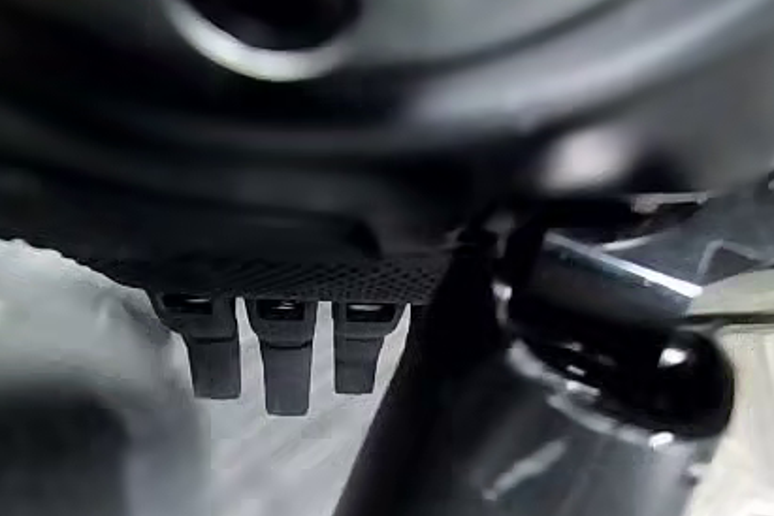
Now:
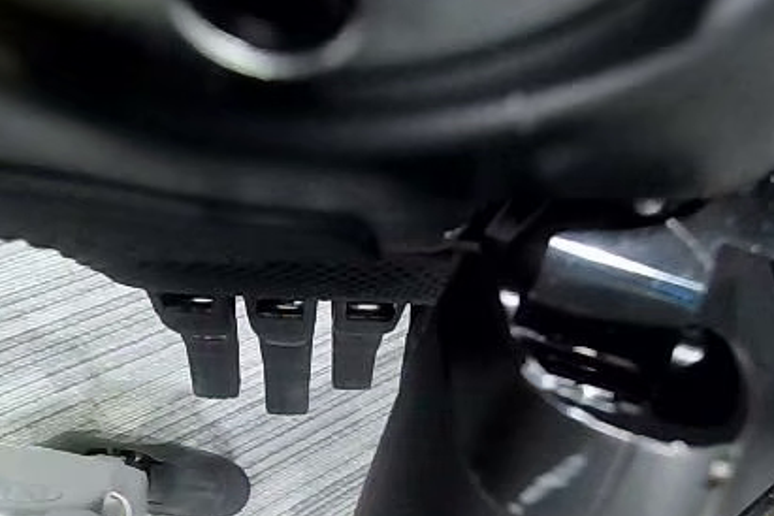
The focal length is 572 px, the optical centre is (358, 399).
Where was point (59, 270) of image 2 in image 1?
out of view
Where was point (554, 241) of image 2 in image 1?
moved
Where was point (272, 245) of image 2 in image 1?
on the gripper
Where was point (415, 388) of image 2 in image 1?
on the gripper
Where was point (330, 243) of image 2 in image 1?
on the gripper
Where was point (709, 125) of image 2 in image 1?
on the gripper
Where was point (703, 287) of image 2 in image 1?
on the gripper
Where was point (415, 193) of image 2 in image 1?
on the gripper
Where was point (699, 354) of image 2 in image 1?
on the gripper
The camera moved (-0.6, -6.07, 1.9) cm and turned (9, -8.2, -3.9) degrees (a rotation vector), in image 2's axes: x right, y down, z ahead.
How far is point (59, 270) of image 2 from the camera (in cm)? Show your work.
Match in image 1: out of view, so can't triangulate
Estimated depth ≈ 59.4 cm
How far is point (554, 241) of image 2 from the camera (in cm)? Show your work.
Match in image 1: it moved, so can't triangulate
Estimated depth ≈ 6.5 cm
